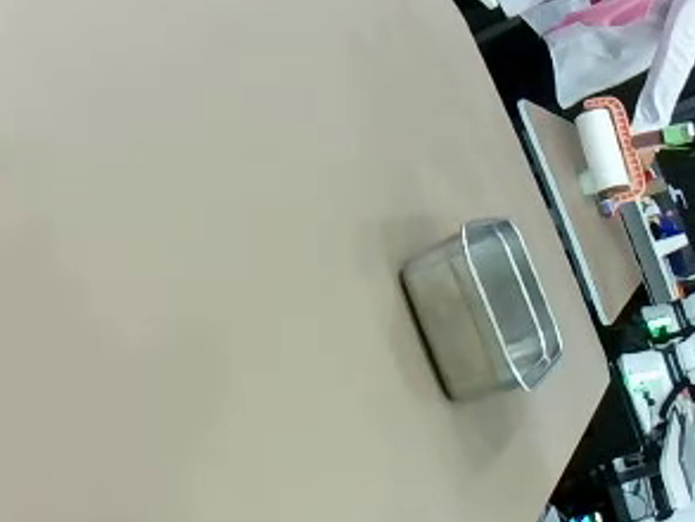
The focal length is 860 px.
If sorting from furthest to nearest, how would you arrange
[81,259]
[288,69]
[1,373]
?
[288,69]
[81,259]
[1,373]

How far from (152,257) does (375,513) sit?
187 mm

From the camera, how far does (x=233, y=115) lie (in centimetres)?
48.3

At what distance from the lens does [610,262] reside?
95.06 inches

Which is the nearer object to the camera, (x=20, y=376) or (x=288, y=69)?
(x=20, y=376)

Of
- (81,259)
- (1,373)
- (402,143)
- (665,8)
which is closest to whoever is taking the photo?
(1,373)

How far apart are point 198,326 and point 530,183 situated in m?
0.86

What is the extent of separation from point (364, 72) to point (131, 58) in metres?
0.33

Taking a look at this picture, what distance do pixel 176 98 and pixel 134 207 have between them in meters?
0.09

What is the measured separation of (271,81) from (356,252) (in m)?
0.12

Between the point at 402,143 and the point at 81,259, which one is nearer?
the point at 81,259

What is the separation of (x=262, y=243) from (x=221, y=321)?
2.85 inches

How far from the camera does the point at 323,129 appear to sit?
591 millimetres

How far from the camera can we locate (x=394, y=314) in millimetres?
573

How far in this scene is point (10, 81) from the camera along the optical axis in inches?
12.82

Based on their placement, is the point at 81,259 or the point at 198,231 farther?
the point at 198,231

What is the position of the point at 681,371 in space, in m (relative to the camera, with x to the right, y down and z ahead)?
(0.863, 0.272, 2.093)

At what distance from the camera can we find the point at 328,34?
675 mm

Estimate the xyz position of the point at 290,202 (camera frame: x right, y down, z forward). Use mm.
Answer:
(-33, -34, 503)

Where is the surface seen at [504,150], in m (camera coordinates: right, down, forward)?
(0.203, -0.145, 1.103)

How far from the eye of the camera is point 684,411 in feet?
7.87

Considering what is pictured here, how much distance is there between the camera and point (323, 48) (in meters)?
0.66

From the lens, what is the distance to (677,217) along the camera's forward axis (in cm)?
447.7
